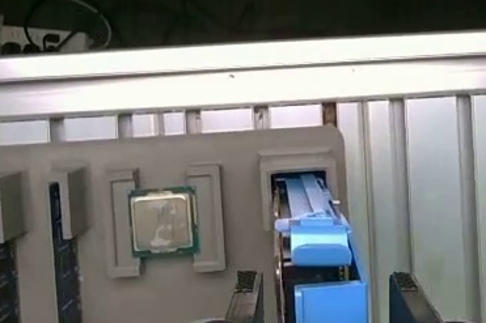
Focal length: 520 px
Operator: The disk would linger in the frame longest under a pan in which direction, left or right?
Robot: right
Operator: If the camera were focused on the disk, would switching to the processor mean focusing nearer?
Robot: no
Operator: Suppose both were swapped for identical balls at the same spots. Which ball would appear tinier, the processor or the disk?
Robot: the processor
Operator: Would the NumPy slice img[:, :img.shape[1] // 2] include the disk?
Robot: no
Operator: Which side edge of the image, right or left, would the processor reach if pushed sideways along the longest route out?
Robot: right
